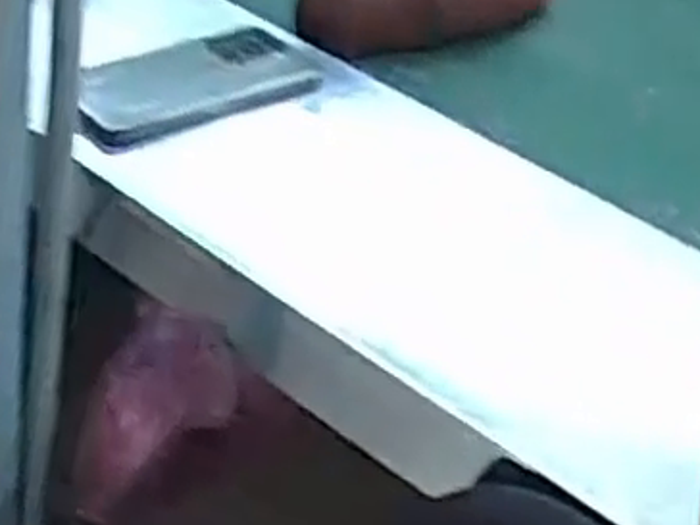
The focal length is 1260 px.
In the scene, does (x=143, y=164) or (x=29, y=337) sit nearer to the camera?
(x=29, y=337)

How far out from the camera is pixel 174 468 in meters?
1.11

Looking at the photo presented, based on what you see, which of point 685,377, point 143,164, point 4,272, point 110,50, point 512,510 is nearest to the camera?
point 512,510

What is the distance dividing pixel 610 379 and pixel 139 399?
18.17 inches

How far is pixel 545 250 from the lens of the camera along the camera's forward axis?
2.571 ft

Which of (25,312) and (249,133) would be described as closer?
(25,312)

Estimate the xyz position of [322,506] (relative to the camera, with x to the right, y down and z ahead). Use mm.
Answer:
(-25, 215, 1114)

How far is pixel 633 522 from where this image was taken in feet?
2.33

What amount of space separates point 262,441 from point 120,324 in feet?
0.52

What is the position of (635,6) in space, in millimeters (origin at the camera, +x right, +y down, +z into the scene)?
(265, -238, 1190)

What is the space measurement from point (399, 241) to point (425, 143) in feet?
0.22

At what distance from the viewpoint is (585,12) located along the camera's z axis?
1.16 meters

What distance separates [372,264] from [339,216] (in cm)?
3.8

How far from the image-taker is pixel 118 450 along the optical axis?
1.14m

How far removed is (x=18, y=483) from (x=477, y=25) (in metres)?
0.53

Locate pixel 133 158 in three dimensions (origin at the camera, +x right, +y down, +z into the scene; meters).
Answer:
(-0.137, -0.066, 0.790)

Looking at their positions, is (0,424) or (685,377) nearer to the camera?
(0,424)

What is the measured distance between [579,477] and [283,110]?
0.981 ft

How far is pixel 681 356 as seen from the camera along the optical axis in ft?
2.37

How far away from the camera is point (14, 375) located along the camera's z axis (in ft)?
2.07

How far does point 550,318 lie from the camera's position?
779mm

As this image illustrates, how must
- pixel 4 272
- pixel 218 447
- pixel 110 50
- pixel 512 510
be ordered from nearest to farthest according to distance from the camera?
1. pixel 512 510
2. pixel 4 272
3. pixel 110 50
4. pixel 218 447

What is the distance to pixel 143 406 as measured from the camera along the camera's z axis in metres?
1.07
